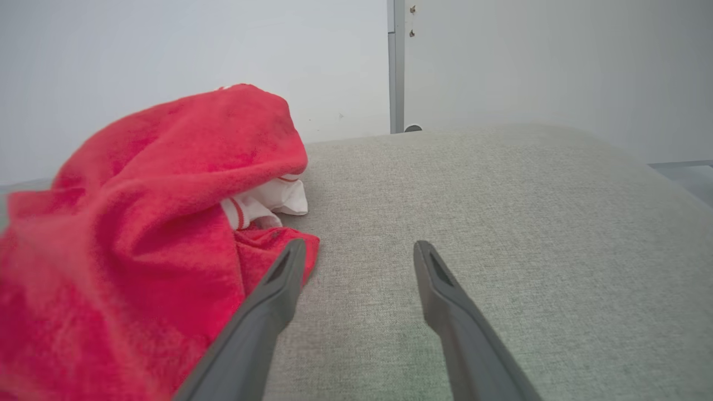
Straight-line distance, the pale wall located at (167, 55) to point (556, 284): 63.4 centimeters.
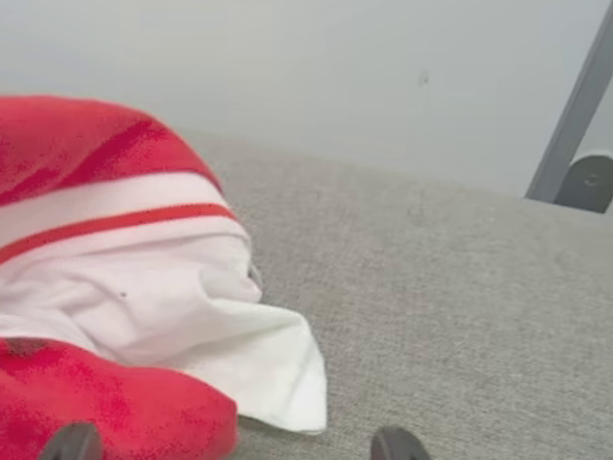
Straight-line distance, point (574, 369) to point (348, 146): 32.1 centimeters.
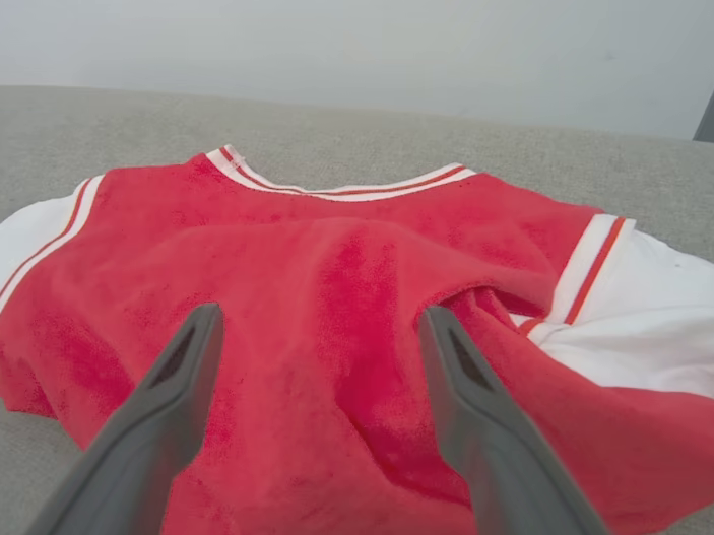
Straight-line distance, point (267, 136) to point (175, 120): 9.2 centimeters.
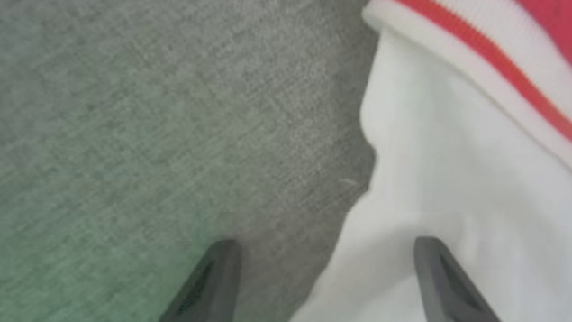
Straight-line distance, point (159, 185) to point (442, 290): 6.3 centimeters.
